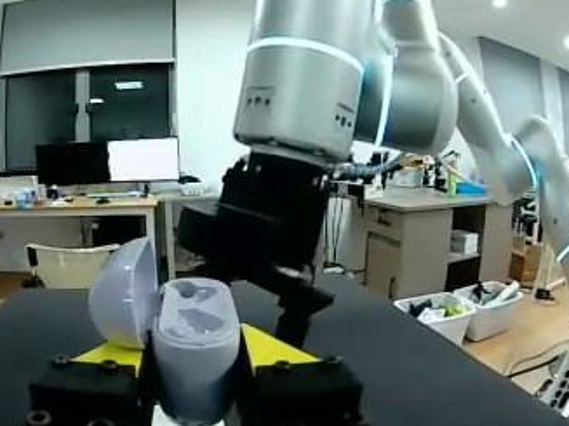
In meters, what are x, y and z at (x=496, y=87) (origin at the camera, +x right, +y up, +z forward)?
(2.587, 1.356, 3.612)

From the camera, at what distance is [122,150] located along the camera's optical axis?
242.9 centimetres

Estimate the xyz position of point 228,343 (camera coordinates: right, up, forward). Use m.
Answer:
(-0.015, -0.037, 0.100)

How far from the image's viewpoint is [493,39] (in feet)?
11.757

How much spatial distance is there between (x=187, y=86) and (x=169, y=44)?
16.11 inches

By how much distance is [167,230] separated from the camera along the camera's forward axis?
2442mm

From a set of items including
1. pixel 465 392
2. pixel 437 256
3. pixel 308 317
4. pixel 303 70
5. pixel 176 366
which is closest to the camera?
pixel 176 366

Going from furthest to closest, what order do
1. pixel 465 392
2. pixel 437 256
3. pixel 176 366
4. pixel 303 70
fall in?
pixel 437 256 > pixel 465 392 > pixel 303 70 > pixel 176 366

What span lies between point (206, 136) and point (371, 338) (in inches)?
102.61

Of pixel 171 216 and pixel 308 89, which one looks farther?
pixel 171 216

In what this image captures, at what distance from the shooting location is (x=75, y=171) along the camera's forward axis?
7.620 feet

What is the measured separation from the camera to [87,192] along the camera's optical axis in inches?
96.54

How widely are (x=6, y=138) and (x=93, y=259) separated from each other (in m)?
2.097

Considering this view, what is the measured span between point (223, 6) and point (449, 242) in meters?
2.549

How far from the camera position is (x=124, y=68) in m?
2.684

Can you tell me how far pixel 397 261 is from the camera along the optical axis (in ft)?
6.176

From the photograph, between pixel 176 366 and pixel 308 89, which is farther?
pixel 308 89

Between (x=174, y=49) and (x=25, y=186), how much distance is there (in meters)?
1.739

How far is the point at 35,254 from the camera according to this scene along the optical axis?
1277 mm

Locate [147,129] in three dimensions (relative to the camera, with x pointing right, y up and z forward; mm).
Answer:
(-1114, 690, 2802)

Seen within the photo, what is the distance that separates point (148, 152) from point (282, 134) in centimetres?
247.6

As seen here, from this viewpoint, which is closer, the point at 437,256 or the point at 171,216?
the point at 437,256

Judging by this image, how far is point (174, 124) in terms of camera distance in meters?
2.784
